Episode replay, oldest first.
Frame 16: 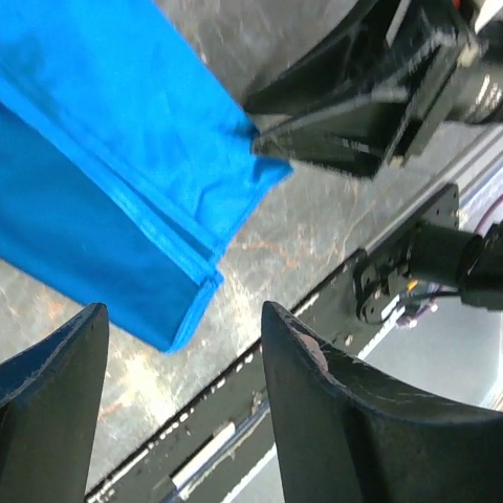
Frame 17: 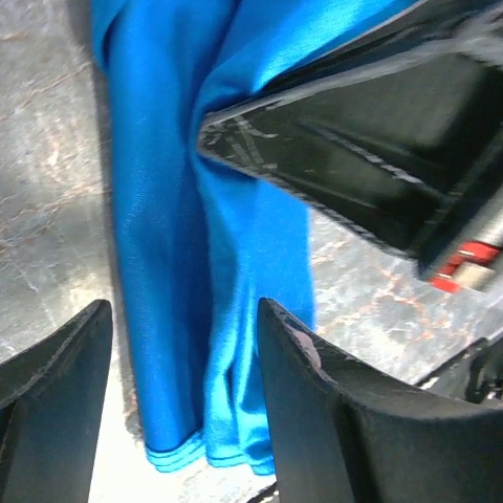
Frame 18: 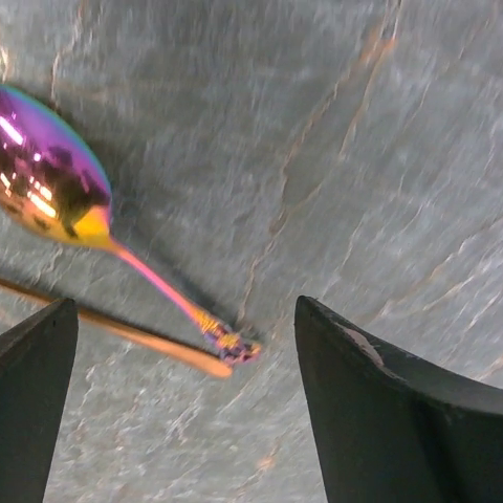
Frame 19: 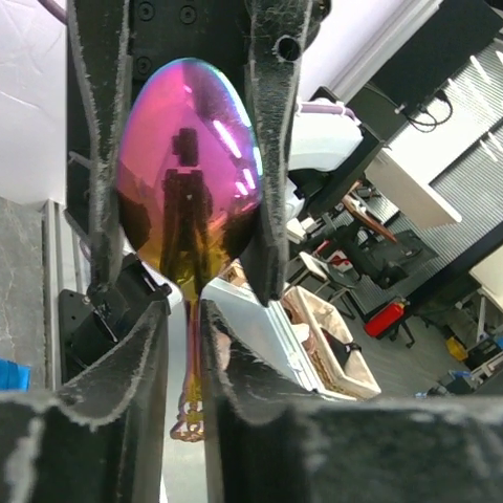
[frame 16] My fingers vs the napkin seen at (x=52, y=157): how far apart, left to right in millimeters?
68 to the left

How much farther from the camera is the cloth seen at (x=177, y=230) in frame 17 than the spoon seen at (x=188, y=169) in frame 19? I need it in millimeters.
64

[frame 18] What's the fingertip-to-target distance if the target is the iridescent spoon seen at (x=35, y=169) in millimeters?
63

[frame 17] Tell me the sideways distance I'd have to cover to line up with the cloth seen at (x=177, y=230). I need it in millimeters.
2 to the left

